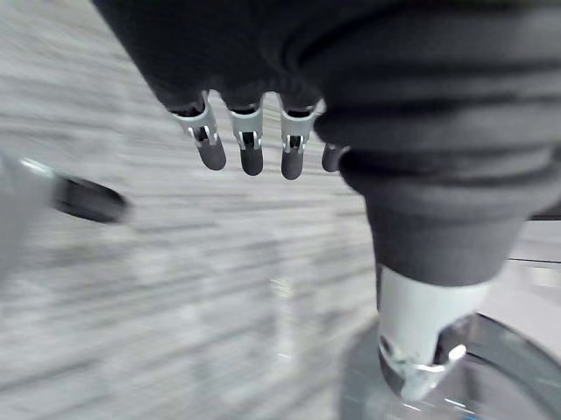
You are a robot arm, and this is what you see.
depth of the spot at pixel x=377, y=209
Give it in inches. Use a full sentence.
Measured from the camera, the spot at pixel x=377, y=209 is 2.5 in away.
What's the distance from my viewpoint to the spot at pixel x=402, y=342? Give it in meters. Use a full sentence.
Along the camera's viewing axis, the spot at pixel x=402, y=342 is 0.077 m out.
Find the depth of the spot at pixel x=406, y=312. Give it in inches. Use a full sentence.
In this image, the depth of the spot at pixel x=406, y=312 is roughly 2.8 in.
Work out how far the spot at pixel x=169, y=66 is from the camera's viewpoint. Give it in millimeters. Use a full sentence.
The spot at pixel x=169, y=66 has a depth from the camera of 82 mm.
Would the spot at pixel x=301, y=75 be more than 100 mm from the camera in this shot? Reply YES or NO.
NO
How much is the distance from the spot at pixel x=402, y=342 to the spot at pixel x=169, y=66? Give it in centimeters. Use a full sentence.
A string stretched from the spot at pixel x=402, y=342 to the spot at pixel x=169, y=66 would measure 10.8 cm.
